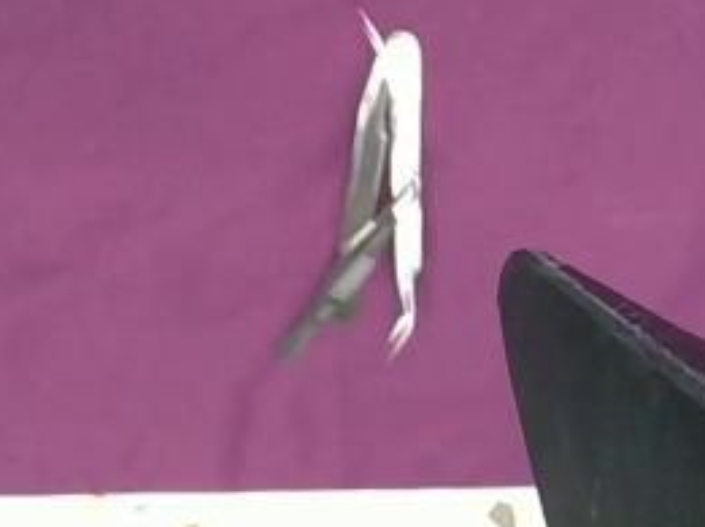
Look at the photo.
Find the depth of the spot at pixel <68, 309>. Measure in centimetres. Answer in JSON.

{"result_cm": 38.8}

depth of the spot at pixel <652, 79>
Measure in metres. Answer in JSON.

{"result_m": 0.347}

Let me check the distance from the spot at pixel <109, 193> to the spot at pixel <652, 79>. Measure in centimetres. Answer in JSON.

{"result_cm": 18.3}

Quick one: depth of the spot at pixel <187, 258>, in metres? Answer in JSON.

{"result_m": 0.378}

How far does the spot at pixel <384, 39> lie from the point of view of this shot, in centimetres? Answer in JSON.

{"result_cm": 33.7}

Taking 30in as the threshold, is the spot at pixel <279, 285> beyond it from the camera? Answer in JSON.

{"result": false}

